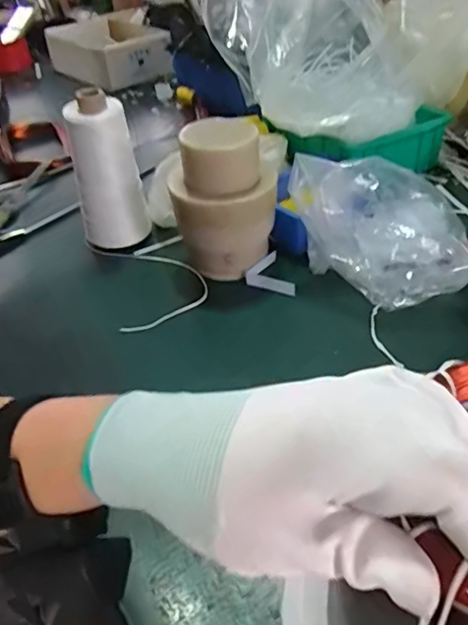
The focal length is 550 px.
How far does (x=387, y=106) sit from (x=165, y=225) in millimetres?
322

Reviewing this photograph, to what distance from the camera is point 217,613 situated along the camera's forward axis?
0.34 m

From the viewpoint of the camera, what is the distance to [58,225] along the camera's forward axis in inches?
28.69

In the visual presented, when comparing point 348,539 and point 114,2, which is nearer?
point 348,539

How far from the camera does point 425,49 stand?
0.76 metres

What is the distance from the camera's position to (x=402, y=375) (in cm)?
22.9

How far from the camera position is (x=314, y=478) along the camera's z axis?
0.19 m

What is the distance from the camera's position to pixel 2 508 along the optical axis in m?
0.26

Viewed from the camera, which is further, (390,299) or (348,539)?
(390,299)

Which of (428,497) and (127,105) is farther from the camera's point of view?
(127,105)

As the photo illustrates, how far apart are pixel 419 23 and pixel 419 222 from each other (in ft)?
1.13

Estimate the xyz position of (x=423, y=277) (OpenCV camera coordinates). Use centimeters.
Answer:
(18.2, -3.3, 52.4)

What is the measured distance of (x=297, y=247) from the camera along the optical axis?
624mm

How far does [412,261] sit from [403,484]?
15.16 inches

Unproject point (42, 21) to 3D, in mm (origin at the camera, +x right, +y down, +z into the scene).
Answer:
(-431, -655, 1257)

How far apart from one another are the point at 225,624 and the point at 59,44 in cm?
116.4

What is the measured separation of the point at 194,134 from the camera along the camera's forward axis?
0.56 meters

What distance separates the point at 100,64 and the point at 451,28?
663 mm

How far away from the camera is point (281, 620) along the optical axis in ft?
1.10

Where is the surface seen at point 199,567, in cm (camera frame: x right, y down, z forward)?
(-2.3, 17.0, 36.4)

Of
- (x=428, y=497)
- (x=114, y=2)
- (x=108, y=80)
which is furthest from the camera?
(x=114, y=2)

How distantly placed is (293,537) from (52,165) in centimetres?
75.8

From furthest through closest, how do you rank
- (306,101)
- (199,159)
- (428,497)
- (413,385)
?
1. (306,101)
2. (199,159)
3. (413,385)
4. (428,497)
